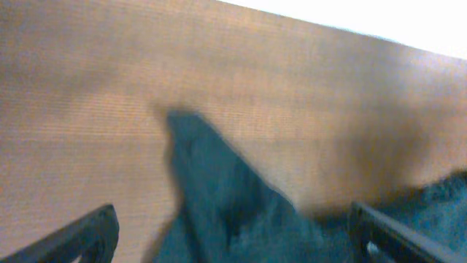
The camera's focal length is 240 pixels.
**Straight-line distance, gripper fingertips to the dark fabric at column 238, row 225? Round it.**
roughly 12 cm

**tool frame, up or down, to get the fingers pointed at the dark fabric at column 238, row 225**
down

